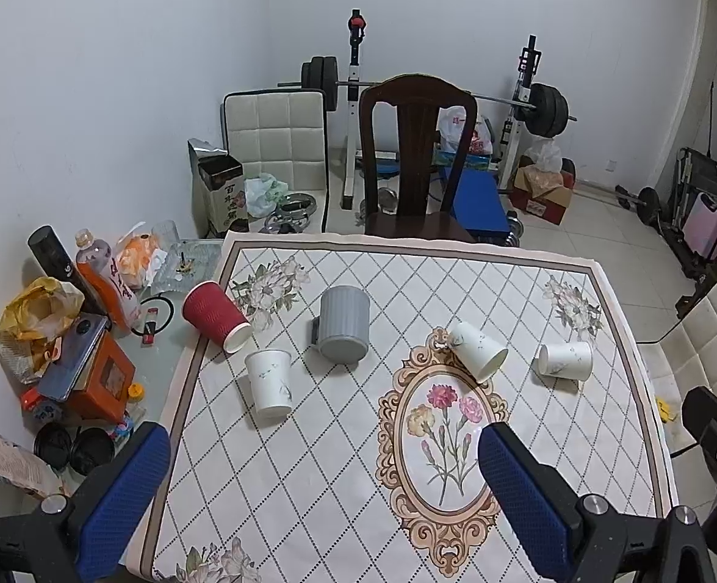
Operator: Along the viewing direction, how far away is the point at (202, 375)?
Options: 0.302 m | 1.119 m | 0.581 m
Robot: 0.581 m
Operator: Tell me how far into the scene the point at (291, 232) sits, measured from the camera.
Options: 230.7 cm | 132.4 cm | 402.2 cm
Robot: 132.4 cm
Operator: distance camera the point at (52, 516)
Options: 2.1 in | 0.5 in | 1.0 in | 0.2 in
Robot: 2.1 in
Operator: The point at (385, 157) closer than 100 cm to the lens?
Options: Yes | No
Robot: No
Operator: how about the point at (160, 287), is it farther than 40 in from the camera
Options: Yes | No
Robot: No
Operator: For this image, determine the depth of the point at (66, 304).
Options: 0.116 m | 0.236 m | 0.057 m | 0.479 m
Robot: 0.479 m
